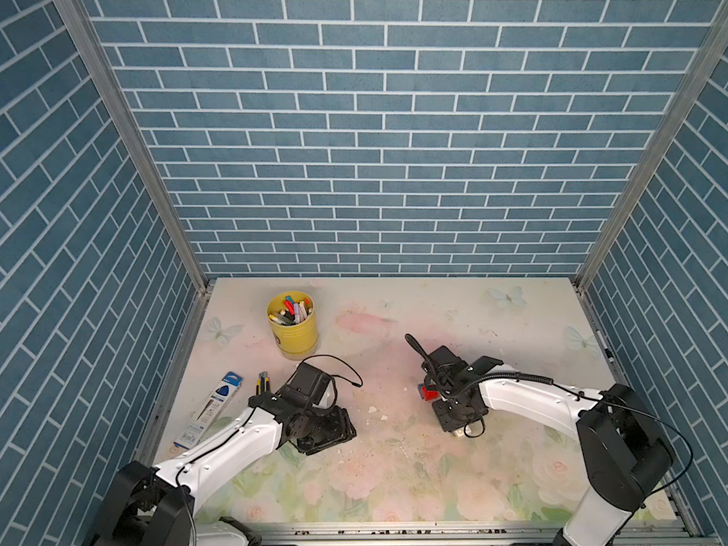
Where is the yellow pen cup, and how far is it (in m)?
(292, 316), 1.009 m
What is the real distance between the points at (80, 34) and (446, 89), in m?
0.70
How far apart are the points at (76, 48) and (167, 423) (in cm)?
78.7
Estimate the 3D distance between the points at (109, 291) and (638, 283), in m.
1.24
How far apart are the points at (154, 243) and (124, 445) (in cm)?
49.2
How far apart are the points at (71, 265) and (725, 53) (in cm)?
130.0
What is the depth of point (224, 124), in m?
0.90
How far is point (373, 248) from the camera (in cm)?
117.7
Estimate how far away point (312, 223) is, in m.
1.11
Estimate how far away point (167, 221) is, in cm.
106.8
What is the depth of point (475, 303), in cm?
119.5
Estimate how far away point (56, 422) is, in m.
0.70
